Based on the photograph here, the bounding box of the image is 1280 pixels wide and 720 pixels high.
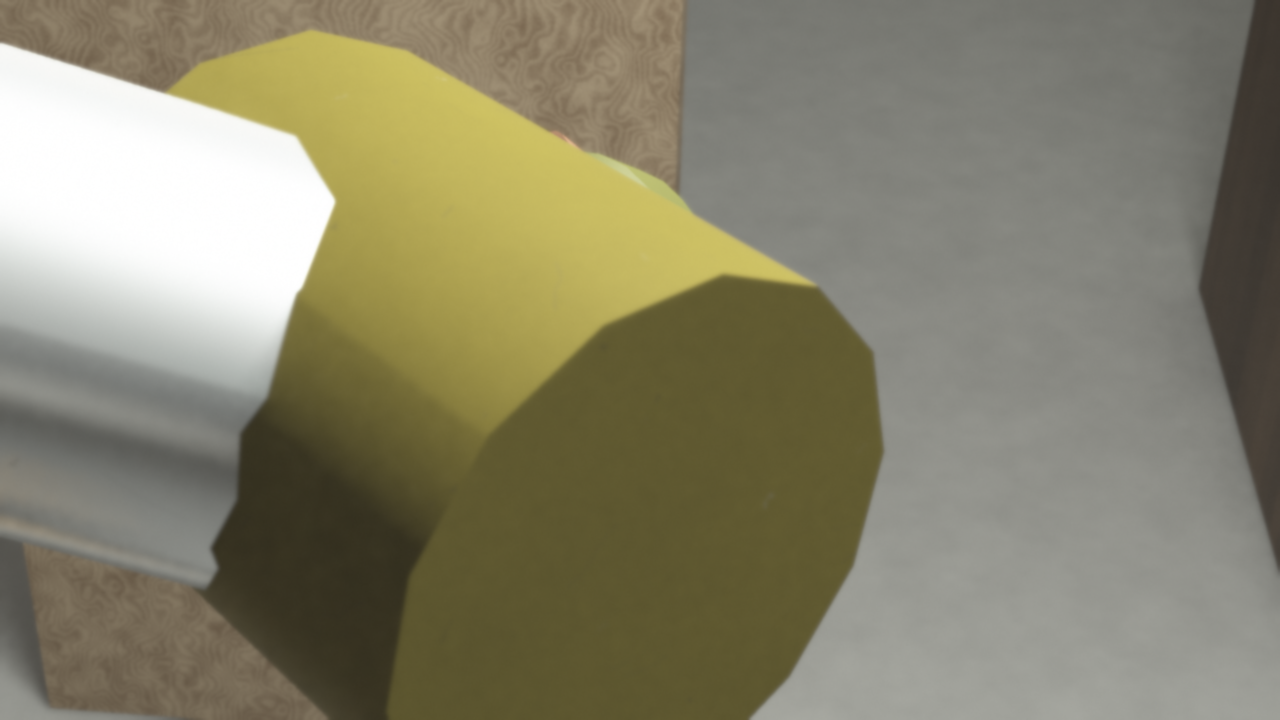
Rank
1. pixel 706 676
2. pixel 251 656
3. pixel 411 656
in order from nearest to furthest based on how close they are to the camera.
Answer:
1. pixel 411 656
2. pixel 706 676
3. pixel 251 656

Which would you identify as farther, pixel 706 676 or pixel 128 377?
pixel 706 676

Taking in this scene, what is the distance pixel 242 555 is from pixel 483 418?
38 mm

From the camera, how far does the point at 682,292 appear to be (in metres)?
0.207

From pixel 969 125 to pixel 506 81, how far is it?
62.06 inches

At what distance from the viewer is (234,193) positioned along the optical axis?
0.222 m

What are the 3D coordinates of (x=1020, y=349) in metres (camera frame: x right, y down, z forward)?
(0.455, -0.013, 2.519)

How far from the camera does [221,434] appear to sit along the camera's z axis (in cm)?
21.8

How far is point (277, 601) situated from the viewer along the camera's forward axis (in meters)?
0.217

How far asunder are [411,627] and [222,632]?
1.724m

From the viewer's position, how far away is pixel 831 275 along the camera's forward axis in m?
2.656

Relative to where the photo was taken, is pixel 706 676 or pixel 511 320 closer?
pixel 511 320

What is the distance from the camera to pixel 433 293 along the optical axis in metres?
0.212

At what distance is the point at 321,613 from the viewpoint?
0.694 feet

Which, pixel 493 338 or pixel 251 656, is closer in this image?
pixel 493 338

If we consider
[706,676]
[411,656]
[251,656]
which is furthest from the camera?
[251,656]

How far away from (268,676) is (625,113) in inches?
25.93

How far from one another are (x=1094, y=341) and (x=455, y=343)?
2400 millimetres

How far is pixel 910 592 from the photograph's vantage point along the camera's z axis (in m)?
2.124

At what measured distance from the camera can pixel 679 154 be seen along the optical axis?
163.9cm

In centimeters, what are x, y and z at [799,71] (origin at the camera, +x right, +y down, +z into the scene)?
(24.0, -43.4, 316.8)

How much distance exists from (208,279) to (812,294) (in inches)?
2.47

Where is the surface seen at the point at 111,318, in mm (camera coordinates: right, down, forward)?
(-54, -4, 214)
